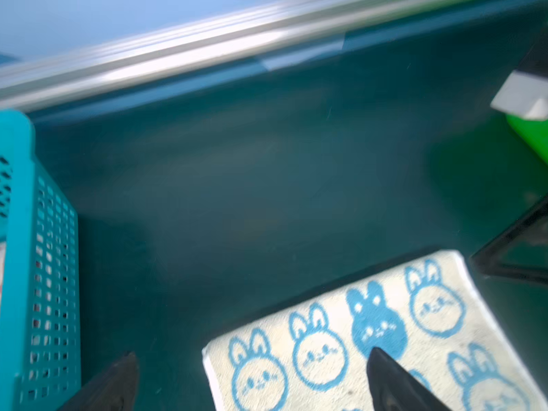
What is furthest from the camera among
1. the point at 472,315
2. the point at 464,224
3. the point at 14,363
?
the point at 464,224

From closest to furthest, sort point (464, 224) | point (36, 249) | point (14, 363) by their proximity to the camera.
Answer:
point (14, 363) < point (36, 249) < point (464, 224)

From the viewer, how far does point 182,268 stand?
232 mm

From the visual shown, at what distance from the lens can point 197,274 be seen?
230mm

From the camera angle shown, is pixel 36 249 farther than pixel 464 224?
No

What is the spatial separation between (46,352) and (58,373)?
0.082ft

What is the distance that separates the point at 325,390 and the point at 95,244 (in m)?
0.266

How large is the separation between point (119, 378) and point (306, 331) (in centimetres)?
17.1

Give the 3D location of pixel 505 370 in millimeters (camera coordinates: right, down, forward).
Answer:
(198, 133, 214)

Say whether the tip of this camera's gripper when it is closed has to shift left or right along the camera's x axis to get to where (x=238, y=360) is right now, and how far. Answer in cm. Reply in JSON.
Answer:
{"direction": "left", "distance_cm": 2.2}

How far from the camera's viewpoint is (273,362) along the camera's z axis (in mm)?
201

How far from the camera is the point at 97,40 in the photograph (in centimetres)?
26.9

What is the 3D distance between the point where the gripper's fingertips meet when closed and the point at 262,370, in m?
0.135

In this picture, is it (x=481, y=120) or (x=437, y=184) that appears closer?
(x=437, y=184)

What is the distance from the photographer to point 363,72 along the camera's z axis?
0.343m

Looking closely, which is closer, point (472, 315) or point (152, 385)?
point (152, 385)

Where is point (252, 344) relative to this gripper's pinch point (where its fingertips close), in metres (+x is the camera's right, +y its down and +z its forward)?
(-0.010, 0.066, 0.115)

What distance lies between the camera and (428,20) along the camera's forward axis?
0.369 m

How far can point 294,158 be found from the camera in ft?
0.940

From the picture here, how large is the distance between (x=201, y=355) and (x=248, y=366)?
4.4 cm

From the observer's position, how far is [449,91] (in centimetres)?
33.2

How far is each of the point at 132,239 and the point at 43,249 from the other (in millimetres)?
85

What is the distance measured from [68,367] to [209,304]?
12.1cm

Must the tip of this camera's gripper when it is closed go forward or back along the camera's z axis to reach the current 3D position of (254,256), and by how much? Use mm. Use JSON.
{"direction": "forward", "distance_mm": 148}

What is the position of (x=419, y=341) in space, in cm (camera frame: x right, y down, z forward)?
(12.9, 11.4, 21.7)

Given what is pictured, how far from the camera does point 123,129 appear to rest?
0.967 ft

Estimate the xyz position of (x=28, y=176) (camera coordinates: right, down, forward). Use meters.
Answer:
(-0.180, -0.020, 0.152)
